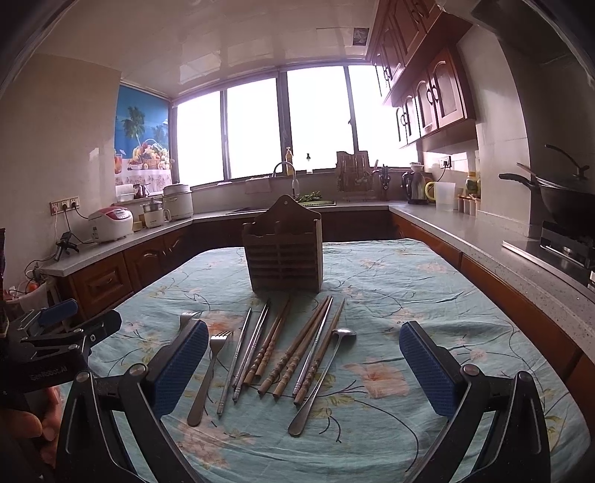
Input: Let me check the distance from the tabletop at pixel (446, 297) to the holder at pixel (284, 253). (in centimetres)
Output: Approximately 31.6cm.
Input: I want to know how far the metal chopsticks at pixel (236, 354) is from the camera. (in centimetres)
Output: Approximately 27.4cm.
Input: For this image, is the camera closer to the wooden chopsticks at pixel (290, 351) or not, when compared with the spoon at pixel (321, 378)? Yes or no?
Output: No.
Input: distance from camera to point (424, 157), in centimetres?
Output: Approximately 184.9cm.
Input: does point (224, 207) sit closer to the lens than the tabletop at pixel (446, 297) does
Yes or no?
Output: No.
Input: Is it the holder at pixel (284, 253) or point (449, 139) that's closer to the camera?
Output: The holder at pixel (284, 253).
